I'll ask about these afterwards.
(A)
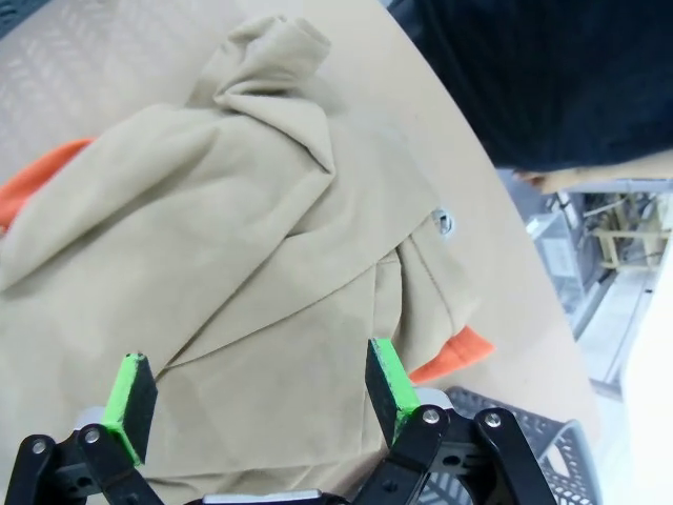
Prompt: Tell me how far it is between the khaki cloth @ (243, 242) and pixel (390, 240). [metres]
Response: 0.064 metres

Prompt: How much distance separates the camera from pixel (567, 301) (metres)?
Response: 1.728 metres

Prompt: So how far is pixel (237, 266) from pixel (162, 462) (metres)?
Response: 0.099 metres

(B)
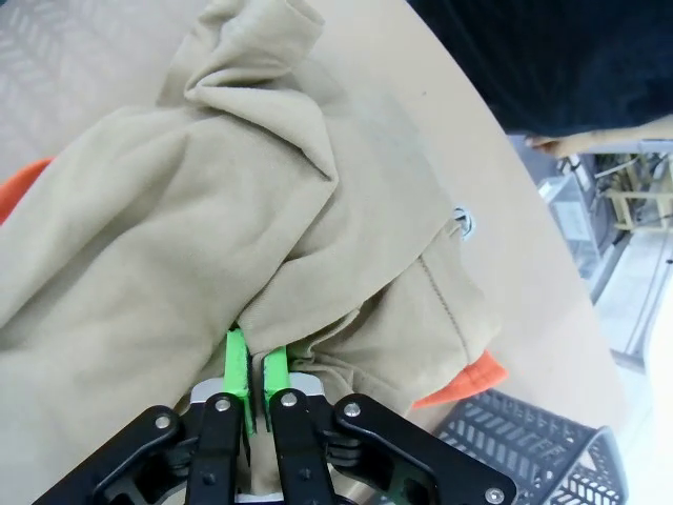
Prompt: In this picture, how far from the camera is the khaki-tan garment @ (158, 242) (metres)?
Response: 0.122 metres

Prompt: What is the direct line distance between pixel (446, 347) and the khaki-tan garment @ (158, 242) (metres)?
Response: 0.114 metres

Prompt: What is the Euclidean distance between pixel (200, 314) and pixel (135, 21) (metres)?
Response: 0.187 metres

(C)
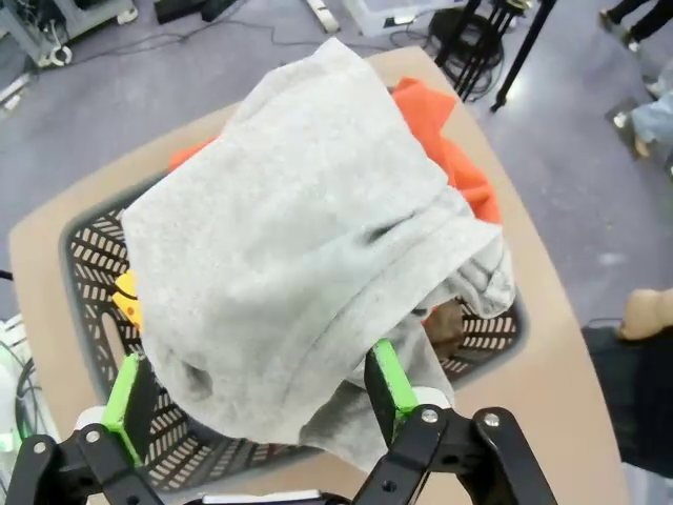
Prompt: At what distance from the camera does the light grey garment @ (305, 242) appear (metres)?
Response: 0.155 metres

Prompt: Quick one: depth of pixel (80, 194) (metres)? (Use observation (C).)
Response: 0.381 metres

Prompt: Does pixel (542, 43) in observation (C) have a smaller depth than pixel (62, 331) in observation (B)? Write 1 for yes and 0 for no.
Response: 0

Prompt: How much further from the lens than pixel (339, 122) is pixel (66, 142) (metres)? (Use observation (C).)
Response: 1.180 metres

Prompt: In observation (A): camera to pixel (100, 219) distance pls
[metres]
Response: 0.147 metres

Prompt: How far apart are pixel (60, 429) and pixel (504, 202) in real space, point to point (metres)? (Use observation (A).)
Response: 0.378 metres

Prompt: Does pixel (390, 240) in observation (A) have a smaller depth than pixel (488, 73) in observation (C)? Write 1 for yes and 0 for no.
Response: 1

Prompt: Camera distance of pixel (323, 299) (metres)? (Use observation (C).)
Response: 0.138 metres

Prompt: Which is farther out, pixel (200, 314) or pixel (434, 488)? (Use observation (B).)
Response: pixel (200, 314)

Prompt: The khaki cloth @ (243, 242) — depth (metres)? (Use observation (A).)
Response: 0.154 metres

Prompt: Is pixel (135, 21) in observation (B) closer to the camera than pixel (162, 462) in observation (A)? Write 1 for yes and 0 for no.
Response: 0

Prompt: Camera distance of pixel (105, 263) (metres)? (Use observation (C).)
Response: 0.297 metres

